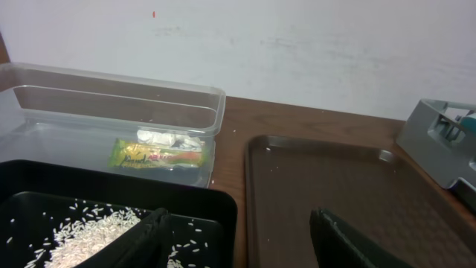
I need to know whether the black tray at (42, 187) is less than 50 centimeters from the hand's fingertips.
Yes.

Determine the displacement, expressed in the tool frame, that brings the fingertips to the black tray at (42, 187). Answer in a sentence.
The TCP reaches the black tray at (42, 187) after a tool-frame translation of 23.4 centimeters to the left, 10.8 centimeters down and 15.5 centimeters forward.

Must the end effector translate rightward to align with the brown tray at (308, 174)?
Yes.

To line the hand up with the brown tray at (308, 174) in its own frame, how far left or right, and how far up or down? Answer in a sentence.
Shift 10.9 centimeters to the right and 15.5 centimeters down.

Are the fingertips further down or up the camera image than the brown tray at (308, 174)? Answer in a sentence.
The fingertips are further down in the camera image.

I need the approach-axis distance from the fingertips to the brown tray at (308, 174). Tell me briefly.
24.8 centimeters along the approach axis.

